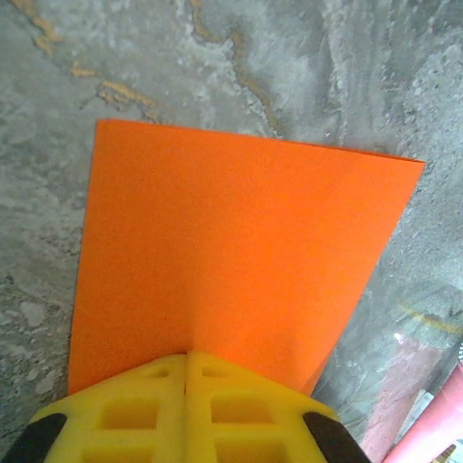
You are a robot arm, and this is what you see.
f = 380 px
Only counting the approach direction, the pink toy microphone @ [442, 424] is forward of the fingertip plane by 0.137 m.
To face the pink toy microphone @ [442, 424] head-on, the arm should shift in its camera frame down.
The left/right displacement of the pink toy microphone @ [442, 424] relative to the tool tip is 0.210 m right.
